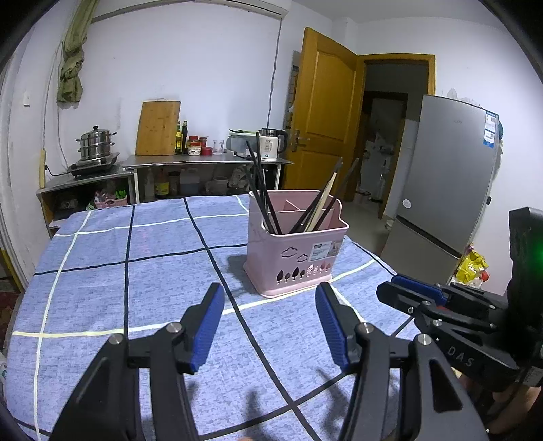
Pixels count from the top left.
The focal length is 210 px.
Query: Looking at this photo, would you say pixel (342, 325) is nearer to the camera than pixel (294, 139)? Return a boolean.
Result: true
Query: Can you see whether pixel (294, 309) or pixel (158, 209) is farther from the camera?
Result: pixel (158, 209)
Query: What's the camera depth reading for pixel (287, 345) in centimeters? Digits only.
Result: 24
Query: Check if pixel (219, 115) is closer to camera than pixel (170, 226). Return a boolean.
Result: false
